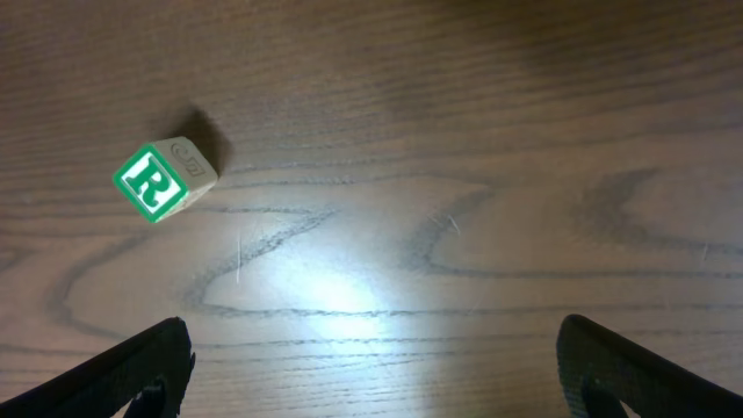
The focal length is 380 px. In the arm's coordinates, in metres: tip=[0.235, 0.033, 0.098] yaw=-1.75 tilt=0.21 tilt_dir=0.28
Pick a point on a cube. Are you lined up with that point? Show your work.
Cube: at (166, 175)
Spot straight below the gripper: (388, 222)
Offset right in the image ≈ -0.104 m
Offset up in the image ≈ 0.028 m
Image right, in the arm's axes = (cos(yaw), sin(yaw)) = (cos(-1.75), sin(-1.75)) = (-0.178, -0.984)
Image up, in the arm's axes = (-sin(yaw), cos(yaw)) = (0.984, -0.178)
Move = offset right × image right + offset up × image up = -0.104 × (-0.178, -0.984) + 0.028 × (0.984, -0.178) = (0.046, 0.097) m
New position = tip + move = (0.235, 0.033) + (0.046, 0.097) = (0.281, 0.130) m
Distance to move = √(0.046² + 0.097²) = 0.107 m
Lined up (within 0.02 m)? 0.107 ≥ 0.02, so no
